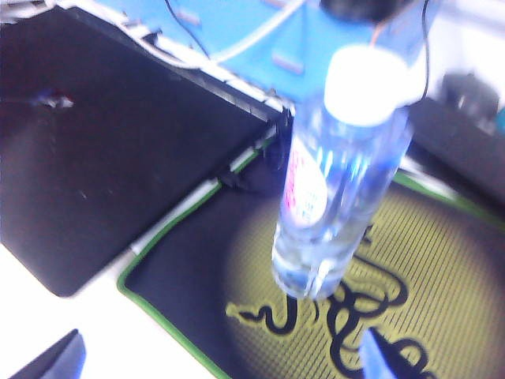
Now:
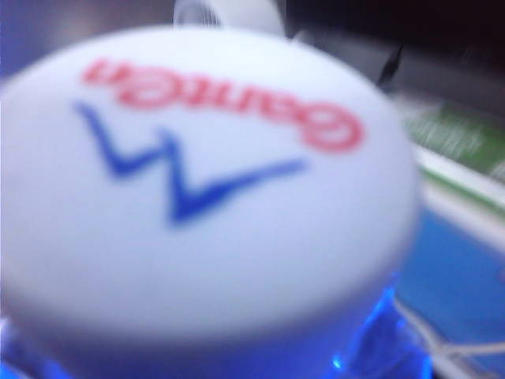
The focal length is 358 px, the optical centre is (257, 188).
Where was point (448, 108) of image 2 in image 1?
out of view
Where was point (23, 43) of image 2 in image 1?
out of view
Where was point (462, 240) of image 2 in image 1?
out of view
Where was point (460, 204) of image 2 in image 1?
out of view
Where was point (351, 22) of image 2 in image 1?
out of view
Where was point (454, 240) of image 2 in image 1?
out of view
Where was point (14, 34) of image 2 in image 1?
out of view
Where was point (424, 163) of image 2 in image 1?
out of view
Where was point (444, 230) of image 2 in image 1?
out of view
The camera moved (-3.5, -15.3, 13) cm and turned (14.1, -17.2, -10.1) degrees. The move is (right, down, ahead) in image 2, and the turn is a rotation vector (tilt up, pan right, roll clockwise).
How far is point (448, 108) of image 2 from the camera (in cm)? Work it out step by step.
Match in image 1: out of view, so can't triangulate
Depth by eye ≈ 42.7 cm
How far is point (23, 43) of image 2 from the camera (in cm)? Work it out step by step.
Match in image 1: out of view, so can't triangulate
Depth by eye ≈ 61.2 cm
